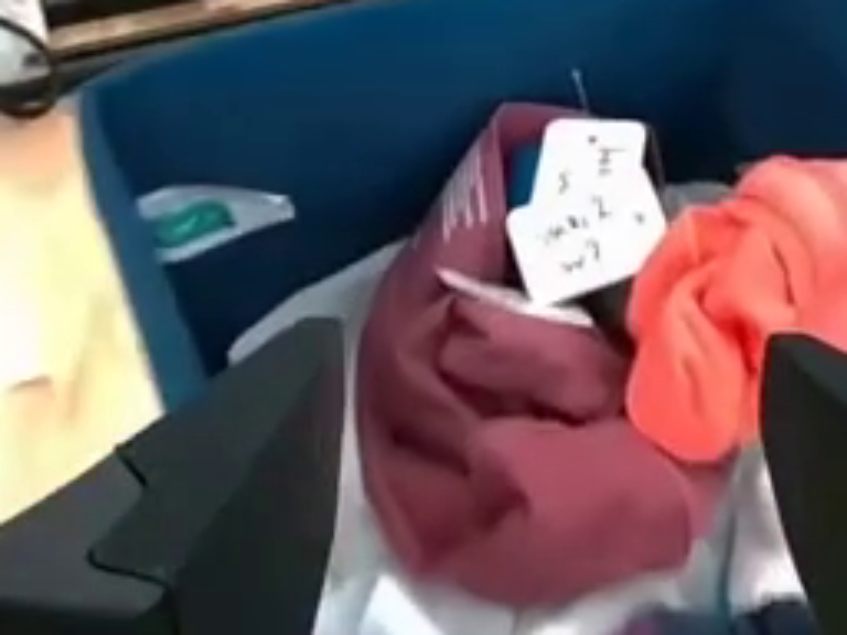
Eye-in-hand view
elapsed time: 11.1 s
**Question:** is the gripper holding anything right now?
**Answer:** no, the jaws are open and don't seem to be gripping anything.

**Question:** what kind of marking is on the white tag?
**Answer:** it has dark writing on it that looks handwritten.

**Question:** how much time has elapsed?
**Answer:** 11.1 seconds have elapsed.

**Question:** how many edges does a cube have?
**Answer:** a cube has 12 edges.

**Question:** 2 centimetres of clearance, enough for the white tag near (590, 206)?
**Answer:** no

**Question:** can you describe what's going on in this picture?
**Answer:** a gripper with two dark jaws is over a blue bin with clothes or fabric in it. there's a bundled maroon piece in the middle with a white tag on it, and a bright coral piece to the right. a light wooden surface shows at the left, outside the bin.

